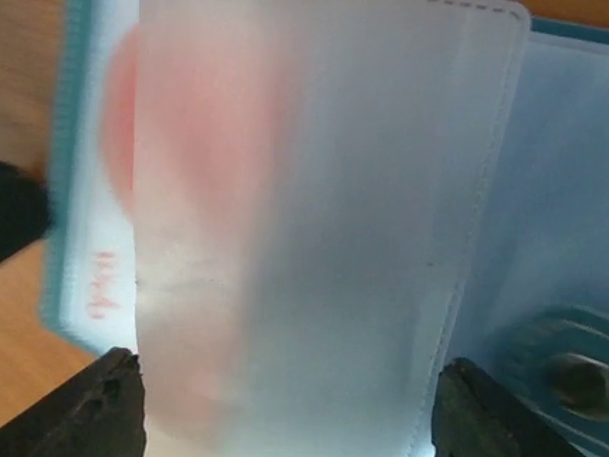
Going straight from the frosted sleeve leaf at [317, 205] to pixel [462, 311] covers 0.034 metres.
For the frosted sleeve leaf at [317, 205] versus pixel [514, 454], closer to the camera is pixel [514, 454].
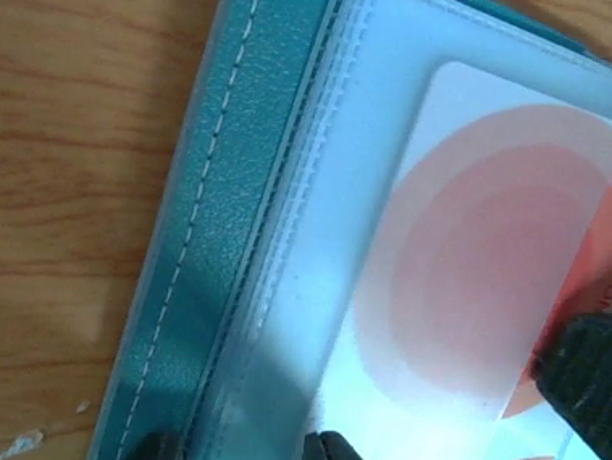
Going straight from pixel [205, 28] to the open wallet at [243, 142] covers 0.016 metres.
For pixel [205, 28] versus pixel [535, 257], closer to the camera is pixel [205, 28].
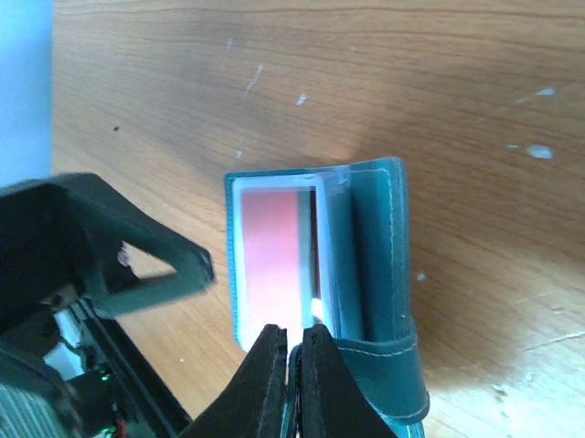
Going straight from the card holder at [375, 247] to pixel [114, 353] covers 0.340 metres.
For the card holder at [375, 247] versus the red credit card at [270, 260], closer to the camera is the card holder.
